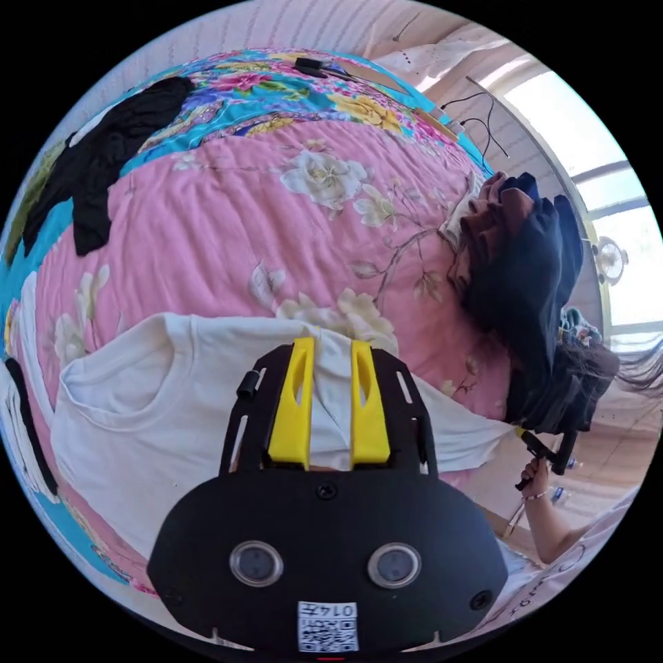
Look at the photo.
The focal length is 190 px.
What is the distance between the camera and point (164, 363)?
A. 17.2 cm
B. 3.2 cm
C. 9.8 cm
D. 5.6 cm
A. 17.2 cm

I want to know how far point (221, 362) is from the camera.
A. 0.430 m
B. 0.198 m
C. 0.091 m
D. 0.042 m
B. 0.198 m

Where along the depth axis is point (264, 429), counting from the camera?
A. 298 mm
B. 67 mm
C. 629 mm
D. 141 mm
B. 67 mm

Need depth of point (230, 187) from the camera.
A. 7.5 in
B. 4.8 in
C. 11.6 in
A. 7.5 in

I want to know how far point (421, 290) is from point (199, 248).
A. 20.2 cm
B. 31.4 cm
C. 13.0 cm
B. 31.4 cm

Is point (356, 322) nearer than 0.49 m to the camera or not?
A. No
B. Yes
B. Yes

